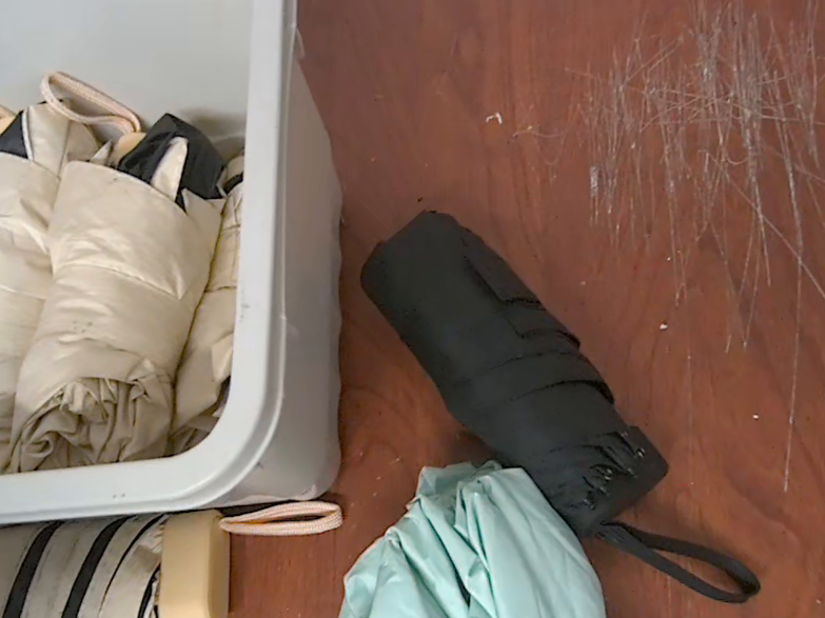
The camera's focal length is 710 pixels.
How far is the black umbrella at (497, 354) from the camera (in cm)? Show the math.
Physical span ≈ 18.4 cm
Opposite edges: (399, 228), (671, 577)
Apparent span = √((671 − 399)² + (577 − 228)²) = 442 px
Depth = focal length × physical span ÷ apparent span = 710 × 18.4 ÷ 442 = 29.6 cm
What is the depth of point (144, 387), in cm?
28.8
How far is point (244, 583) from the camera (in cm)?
34.2
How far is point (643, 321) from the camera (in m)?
0.34
